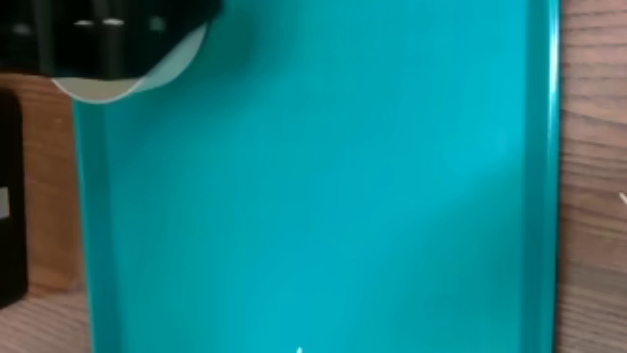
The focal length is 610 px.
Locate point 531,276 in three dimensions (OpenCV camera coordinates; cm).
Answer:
(10.4, 4.8, 29.1)

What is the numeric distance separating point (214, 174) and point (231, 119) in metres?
0.036

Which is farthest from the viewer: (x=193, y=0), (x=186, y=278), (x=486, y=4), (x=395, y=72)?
(x=186, y=278)

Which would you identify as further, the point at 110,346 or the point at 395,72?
the point at 110,346

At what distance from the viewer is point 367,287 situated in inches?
13.12

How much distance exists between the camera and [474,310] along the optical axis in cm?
30.7

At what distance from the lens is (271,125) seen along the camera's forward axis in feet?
1.163

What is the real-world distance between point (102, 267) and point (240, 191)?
12.8 cm

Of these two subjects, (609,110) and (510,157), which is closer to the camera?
(609,110)

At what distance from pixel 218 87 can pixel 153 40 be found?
126mm

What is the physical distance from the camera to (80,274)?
0.446 metres

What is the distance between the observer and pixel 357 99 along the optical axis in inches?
12.89

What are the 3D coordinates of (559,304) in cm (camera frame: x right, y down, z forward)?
(11.7, 6.1, 28.9)

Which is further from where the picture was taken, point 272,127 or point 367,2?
point 272,127

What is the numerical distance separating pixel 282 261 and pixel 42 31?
0.188 meters

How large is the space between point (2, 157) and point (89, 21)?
0.861 ft

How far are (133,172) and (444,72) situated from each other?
8.55 inches

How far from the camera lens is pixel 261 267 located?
36.5cm

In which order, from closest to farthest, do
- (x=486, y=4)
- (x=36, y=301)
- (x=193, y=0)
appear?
(x=193, y=0) → (x=486, y=4) → (x=36, y=301)

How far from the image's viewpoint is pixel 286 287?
0.358m

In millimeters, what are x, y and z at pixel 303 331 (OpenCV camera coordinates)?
(-6, 91, 355)

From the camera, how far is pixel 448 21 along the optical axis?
302mm

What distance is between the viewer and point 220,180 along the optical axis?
375mm
